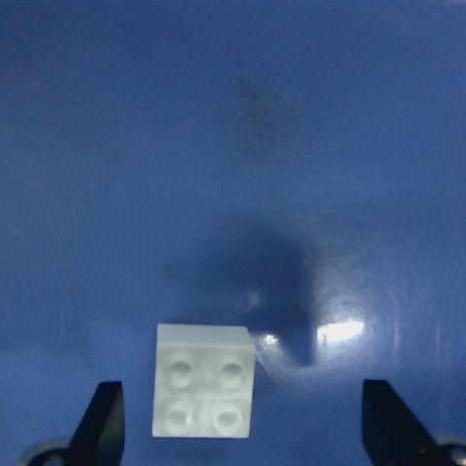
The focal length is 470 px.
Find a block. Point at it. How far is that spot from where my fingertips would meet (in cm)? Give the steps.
Where the fingertips would meet: pixel (246, 393), depth ≈ 16.0 cm
Block: pixel (203, 362), depth ≈ 15.8 cm
Forward = object depth - fingertip depth = 15.8 - 16.0 = -0.2 cm
Right of the fingertips ≈ -1.5 cm
Down from the fingertips ≈ -1.1 cm
Total distance = √(forward² + right² + down²) = √((-0.2)² + (-1.5)² + (-1.1)²) = 1.9 cm
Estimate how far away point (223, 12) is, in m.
0.165
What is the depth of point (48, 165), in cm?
16.5
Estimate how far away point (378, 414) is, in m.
0.135
